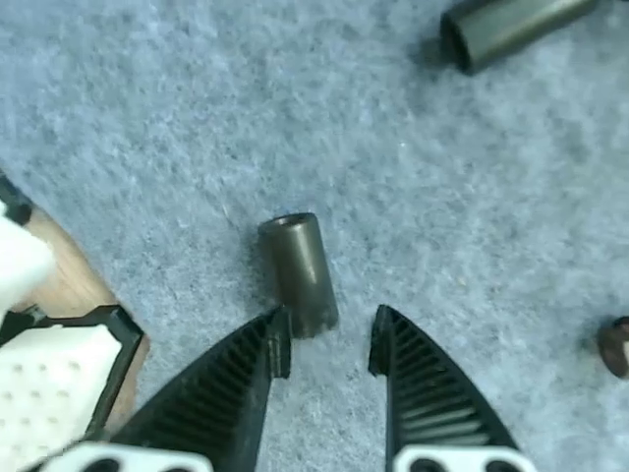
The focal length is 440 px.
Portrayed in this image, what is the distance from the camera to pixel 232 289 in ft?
0.47

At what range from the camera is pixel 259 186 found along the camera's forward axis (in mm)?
133

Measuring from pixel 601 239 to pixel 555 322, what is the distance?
0.096ft

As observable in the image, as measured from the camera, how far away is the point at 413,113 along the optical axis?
0.415 ft

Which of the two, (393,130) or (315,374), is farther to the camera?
(315,374)

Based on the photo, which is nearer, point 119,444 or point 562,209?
point 119,444

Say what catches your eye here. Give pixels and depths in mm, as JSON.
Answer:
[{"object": "short sleeve", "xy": [300, 266], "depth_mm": 125}]

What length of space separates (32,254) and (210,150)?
0.180ft

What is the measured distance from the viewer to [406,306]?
14.2 centimetres

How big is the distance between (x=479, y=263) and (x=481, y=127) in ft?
0.14

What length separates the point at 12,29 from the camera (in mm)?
124

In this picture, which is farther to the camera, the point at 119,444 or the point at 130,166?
the point at 130,166

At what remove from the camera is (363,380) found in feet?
0.49

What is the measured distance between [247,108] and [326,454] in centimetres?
12.1

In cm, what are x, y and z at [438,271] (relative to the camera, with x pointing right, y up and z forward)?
(3.5, -1.1, 13.9)

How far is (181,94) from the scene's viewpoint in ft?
0.42

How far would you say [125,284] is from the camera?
14.3 centimetres

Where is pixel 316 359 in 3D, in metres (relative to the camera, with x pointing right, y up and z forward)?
(-0.003, -0.041, 0.148)
